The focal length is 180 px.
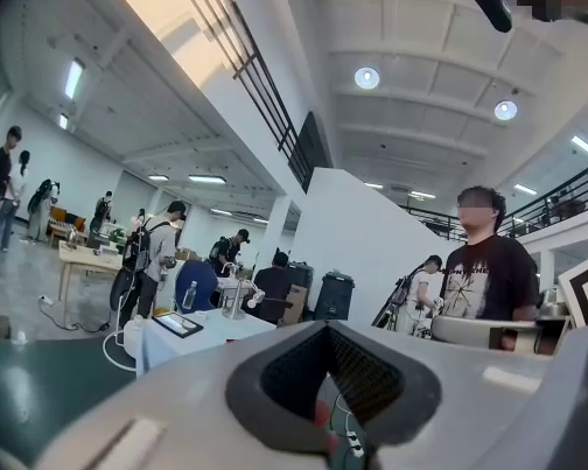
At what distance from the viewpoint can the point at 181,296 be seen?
4.862ft

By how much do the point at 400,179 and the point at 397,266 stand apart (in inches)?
205.26

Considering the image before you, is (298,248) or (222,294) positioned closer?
(222,294)

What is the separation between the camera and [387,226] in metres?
3.510

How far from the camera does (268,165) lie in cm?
266.8

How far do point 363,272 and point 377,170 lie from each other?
5.283 metres

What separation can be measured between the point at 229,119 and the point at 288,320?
2966 mm

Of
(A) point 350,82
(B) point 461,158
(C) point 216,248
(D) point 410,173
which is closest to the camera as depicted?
(C) point 216,248

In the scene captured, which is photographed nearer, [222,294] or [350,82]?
[222,294]

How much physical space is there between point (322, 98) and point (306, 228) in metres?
3.292

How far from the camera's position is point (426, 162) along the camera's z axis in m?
5.096

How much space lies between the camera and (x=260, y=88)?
2221 mm

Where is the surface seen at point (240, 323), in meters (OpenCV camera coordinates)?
(-0.319, 0.512, 0.966)

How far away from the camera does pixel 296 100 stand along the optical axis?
3.261m

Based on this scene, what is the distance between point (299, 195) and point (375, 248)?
2.048 m

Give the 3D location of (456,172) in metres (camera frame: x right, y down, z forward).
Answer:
(6.041, -2.441, 4.735)

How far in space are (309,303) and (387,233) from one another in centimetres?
227.9

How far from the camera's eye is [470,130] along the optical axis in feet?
10.118

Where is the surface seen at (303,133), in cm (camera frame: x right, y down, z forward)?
(24.5, -333.5, 532.0)

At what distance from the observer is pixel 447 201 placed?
6.198 meters

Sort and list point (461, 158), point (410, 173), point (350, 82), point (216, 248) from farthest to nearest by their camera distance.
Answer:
point (410, 173) → point (461, 158) → point (350, 82) → point (216, 248)

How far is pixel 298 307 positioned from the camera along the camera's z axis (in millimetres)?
2824

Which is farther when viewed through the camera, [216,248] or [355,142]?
[355,142]
